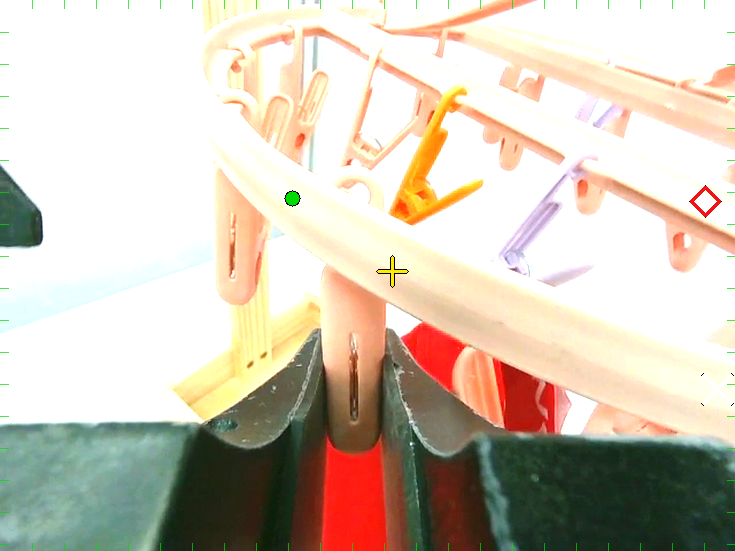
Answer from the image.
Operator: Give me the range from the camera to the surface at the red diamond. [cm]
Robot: 12.6 centimetres
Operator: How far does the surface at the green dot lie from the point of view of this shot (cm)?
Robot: 10.4 centimetres
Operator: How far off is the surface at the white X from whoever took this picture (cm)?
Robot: 7.5 centimetres
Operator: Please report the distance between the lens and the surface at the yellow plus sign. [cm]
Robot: 9.0 centimetres
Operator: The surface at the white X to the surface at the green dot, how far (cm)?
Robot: 9.0 centimetres
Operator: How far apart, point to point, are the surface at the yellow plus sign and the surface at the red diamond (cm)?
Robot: 10.0 centimetres
